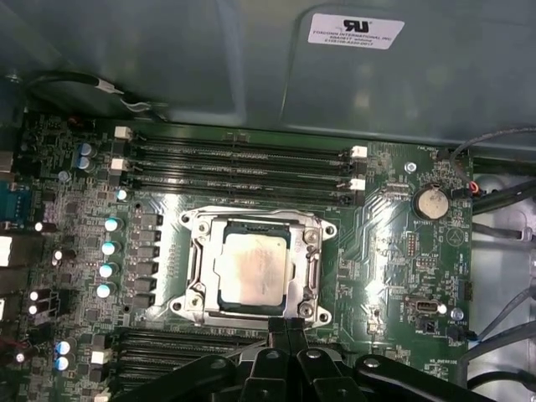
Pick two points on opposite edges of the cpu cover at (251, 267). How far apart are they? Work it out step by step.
Physical size ≈ 8.2 cm
Edges: (189, 264), (319, 272)
Size in pixels = √((319 − 189)² + (272 − 264)²) = 130 px
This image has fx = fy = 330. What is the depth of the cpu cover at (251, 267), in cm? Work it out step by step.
Distance = focal length × physical size / size in pixels = 330 × 8.2 / 130 = 20.8 cm
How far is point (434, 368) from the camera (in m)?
0.213
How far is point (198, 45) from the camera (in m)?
0.135
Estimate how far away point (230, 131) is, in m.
0.221
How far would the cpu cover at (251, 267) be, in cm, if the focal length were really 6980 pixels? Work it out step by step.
Distance = focal length × physical size / size in pixels = 6980 × 8.2 / 130 = 440.3 cm
